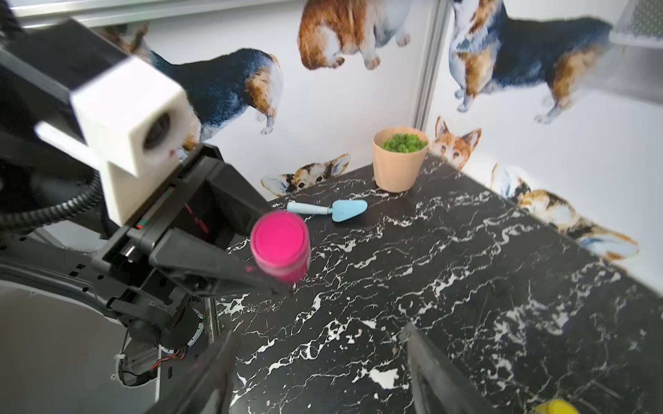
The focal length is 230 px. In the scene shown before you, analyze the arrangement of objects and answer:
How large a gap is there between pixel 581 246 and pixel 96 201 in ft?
2.428

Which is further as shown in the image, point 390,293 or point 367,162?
point 367,162

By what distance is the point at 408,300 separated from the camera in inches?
16.31

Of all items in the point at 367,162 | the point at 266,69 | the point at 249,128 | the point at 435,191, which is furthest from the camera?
the point at 367,162

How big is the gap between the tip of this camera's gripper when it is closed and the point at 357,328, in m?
0.330

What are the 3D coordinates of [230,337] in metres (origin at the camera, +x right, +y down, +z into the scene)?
(-0.035, 0.046, 0.089)

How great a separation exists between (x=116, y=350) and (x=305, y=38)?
65.9 cm

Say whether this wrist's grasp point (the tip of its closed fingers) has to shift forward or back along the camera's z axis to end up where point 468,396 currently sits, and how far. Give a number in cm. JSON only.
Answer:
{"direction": "back", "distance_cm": 3.4}

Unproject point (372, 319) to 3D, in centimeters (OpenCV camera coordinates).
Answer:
(8.7, 17.6, 39.8)

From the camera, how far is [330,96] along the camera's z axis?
1.959 feet

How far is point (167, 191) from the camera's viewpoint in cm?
14.8

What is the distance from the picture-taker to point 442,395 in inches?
2.68

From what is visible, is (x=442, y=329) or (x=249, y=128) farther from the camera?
(x=249, y=128)

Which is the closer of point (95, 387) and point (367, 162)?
point (95, 387)

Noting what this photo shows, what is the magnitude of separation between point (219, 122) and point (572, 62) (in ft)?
2.324

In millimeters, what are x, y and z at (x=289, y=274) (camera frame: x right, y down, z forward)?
(-17, 31, 122)

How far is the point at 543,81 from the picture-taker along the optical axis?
1.561 feet

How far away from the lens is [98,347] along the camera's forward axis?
398 mm

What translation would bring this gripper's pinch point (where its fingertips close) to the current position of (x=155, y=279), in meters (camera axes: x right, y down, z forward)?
(-0.101, -0.011, 0.044)

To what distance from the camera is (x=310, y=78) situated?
21.79 inches

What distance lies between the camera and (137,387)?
0.352m

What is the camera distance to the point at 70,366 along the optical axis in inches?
14.93

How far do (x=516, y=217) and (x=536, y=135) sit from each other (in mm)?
176

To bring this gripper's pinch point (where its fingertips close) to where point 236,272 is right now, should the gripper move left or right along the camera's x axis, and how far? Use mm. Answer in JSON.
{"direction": "left", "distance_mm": 47}

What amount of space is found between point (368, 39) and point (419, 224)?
430mm

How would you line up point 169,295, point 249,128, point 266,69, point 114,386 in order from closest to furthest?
point 169,295
point 114,386
point 266,69
point 249,128

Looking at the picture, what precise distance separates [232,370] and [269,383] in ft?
1.088
